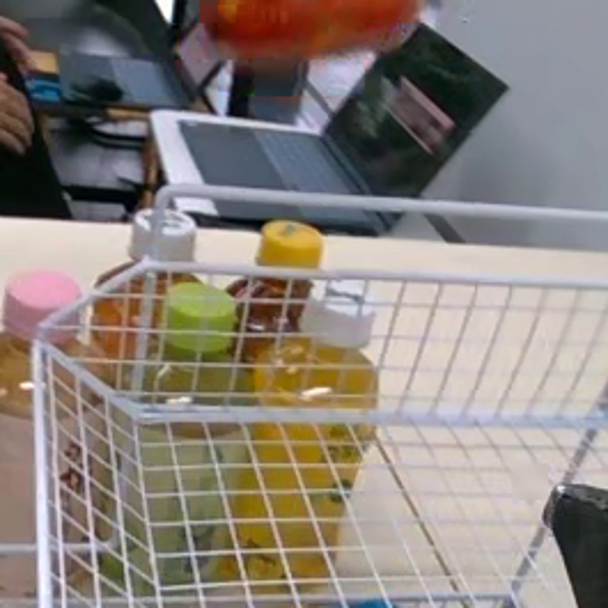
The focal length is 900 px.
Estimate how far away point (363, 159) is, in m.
1.164
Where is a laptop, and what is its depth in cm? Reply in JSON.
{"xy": [423, 95], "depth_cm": 111.3}
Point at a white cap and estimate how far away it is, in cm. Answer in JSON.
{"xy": [336, 317], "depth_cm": 35.9}
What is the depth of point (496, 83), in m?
1.002
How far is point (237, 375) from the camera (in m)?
0.354
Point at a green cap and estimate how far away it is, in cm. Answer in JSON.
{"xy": [198, 310], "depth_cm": 34.2}
